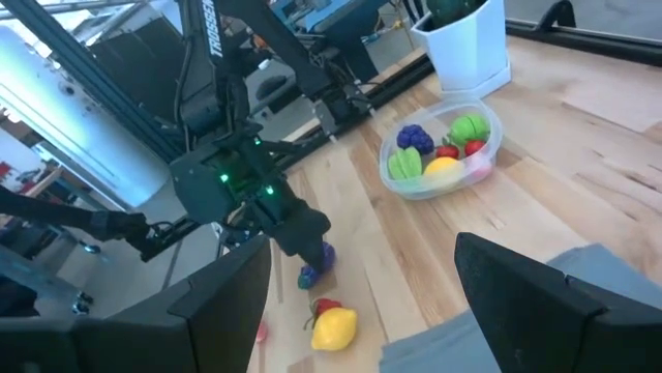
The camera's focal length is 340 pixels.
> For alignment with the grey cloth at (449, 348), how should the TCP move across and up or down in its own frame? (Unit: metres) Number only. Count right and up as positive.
[0.097, -0.191]
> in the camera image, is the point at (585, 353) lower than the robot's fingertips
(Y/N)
Y
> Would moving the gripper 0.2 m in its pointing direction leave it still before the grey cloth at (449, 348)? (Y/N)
N
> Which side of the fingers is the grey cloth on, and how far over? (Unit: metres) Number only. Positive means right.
0.097
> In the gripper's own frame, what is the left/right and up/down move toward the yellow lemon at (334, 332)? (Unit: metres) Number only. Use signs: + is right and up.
[-0.009, -0.216]
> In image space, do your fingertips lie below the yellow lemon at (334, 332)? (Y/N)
N
